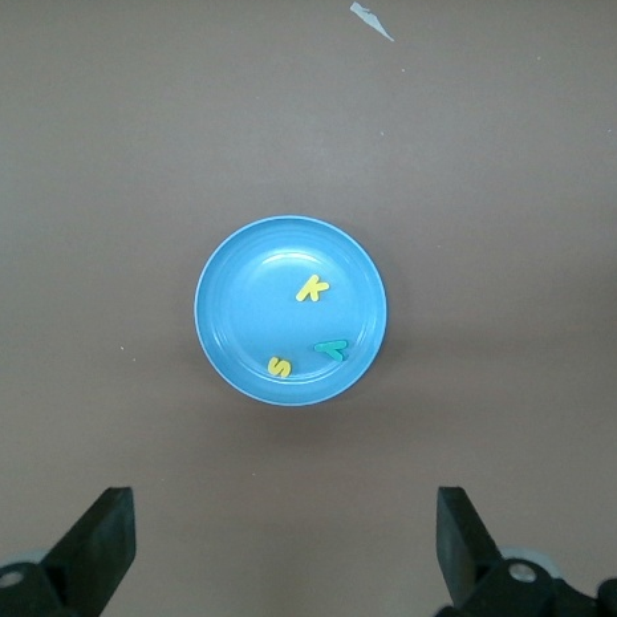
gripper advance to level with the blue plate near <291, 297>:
384 millimetres.
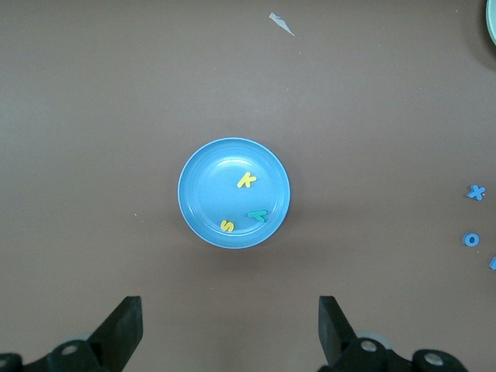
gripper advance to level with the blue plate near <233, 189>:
384 millimetres.
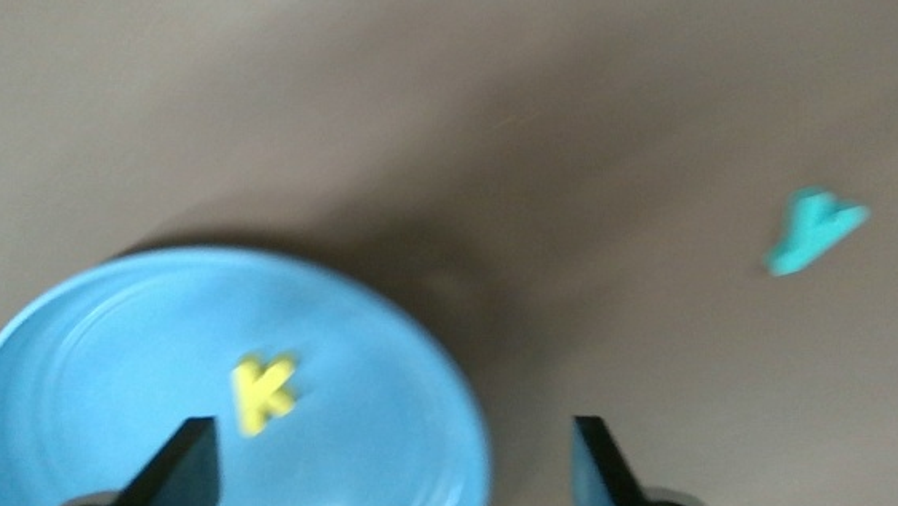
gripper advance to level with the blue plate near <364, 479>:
89 millimetres.
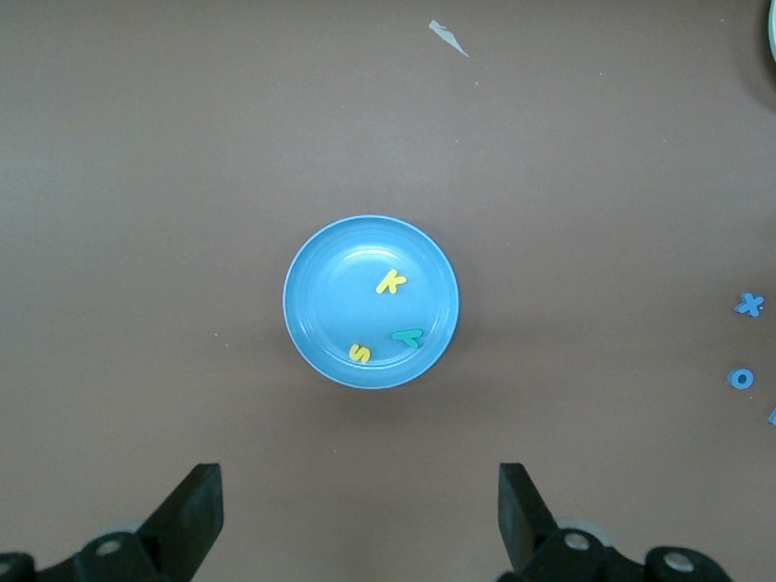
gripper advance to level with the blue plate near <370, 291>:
384 millimetres.
